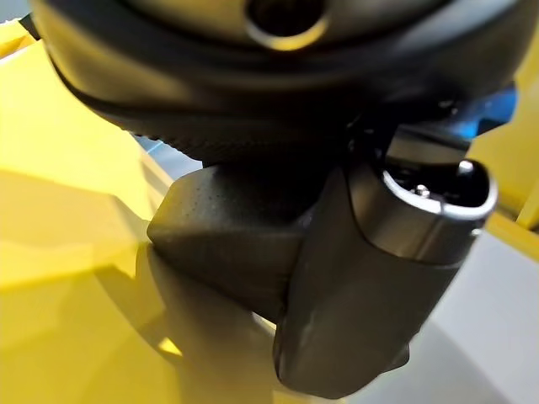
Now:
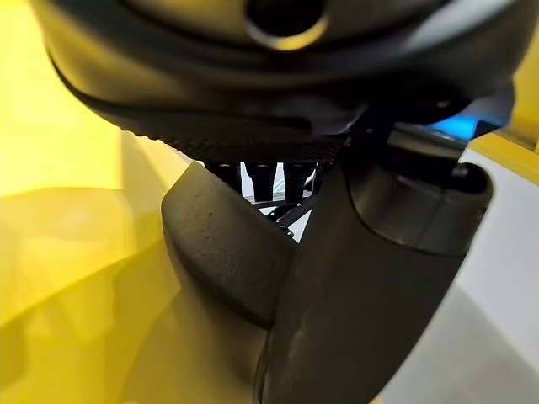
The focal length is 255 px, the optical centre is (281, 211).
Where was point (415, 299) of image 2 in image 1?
on the gripper
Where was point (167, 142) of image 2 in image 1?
on the gripper
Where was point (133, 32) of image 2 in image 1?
on the gripper
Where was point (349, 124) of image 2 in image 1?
on the gripper
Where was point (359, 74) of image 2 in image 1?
on the gripper
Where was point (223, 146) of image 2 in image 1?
on the gripper
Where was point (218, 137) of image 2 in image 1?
on the gripper
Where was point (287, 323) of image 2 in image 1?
on the gripper
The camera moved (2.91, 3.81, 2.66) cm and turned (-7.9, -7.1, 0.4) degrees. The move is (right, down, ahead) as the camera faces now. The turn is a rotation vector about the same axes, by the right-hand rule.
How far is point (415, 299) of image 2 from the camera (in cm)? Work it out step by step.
In image 1: it moves with the camera, so can't triangulate
Estimated depth ~ 5.9 cm
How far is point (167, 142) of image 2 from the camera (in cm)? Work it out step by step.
In image 1: it moves with the camera, so can't triangulate
Estimated depth ~ 7.1 cm
